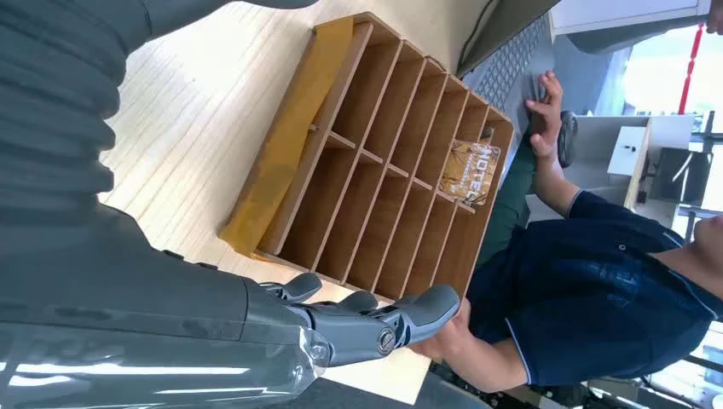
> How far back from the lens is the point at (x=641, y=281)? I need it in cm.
Around 65.8 cm.
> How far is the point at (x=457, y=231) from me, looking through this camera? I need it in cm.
Approximately 33.7 cm.
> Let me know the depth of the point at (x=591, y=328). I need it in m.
About 0.640 m from the camera.
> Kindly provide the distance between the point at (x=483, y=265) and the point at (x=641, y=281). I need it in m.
Looks like 0.314 m.
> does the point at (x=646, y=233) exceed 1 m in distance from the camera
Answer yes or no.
no
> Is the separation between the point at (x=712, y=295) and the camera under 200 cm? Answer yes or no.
yes
